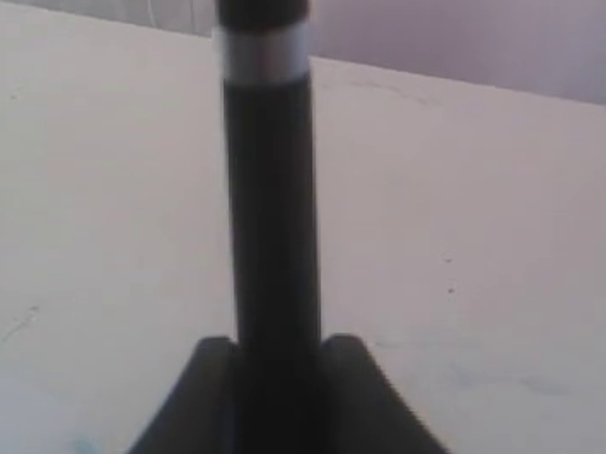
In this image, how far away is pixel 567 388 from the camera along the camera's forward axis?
388mm

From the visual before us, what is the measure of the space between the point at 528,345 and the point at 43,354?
0.763 feet

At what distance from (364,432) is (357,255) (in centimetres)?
37.3

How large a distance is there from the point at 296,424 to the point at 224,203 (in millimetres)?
404

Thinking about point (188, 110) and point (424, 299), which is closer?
point (424, 299)

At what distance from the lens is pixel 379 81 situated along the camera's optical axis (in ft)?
2.036

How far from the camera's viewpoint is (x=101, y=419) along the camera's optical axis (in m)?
0.379

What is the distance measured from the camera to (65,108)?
603 mm

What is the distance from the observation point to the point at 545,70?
64.9 centimetres

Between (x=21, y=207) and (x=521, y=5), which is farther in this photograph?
(x=521, y=5)

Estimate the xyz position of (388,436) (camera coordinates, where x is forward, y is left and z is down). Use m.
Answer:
(0.090, -0.009, 0.022)

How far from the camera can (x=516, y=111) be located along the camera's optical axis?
580 mm

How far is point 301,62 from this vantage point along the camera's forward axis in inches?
3.49

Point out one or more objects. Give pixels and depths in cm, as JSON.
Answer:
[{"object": "brush", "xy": [263, 147], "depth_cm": 9.1}]

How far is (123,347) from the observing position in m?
0.412

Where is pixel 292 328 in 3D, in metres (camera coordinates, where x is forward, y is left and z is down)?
(0.099, 0.001, 0.012)

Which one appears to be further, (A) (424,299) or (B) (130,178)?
(B) (130,178)

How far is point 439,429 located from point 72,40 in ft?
1.568
